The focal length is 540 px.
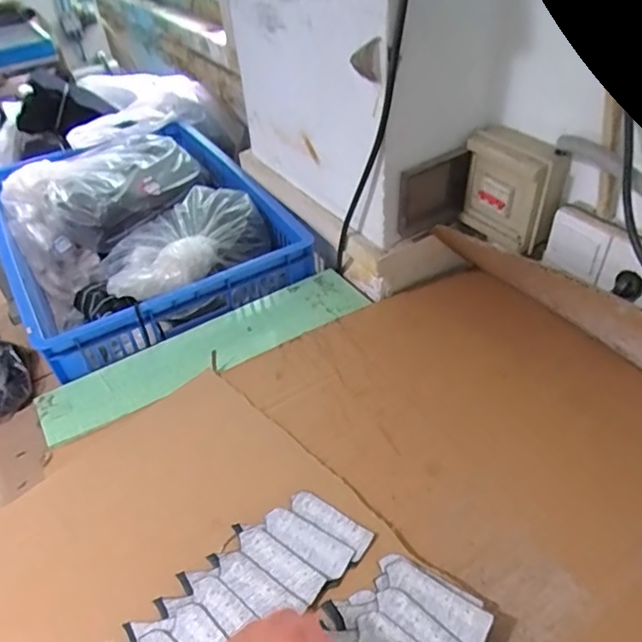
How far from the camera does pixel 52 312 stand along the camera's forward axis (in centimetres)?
113.3

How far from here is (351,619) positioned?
0.503 meters

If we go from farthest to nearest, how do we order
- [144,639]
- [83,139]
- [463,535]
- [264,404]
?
[83,139]
[264,404]
[463,535]
[144,639]

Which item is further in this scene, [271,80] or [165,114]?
[165,114]

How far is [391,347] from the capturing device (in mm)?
792

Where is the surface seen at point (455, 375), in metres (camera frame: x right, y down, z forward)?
(0.189, 0.076, 0.756)

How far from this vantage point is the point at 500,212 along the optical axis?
79.4cm

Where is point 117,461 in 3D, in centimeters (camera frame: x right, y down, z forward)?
(-25.4, 17.6, 67.4)

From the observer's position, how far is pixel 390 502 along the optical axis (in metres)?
0.615

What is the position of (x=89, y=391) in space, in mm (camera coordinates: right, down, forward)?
(-335, 102, 782)

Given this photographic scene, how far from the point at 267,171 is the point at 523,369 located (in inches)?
22.97

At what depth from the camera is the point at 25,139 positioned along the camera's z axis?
51.82 inches

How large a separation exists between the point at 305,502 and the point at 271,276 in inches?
17.31

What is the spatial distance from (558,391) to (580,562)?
0.250 meters

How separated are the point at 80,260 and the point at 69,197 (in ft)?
0.427

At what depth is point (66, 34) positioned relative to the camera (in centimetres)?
163.5

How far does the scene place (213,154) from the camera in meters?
1.220

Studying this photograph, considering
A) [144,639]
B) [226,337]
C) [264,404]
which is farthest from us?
[226,337]

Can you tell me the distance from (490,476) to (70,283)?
0.890 m

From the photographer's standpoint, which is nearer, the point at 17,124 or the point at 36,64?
the point at 17,124

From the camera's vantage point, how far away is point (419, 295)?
2.953 feet

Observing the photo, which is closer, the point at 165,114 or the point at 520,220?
the point at 520,220

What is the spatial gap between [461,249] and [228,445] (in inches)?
17.49
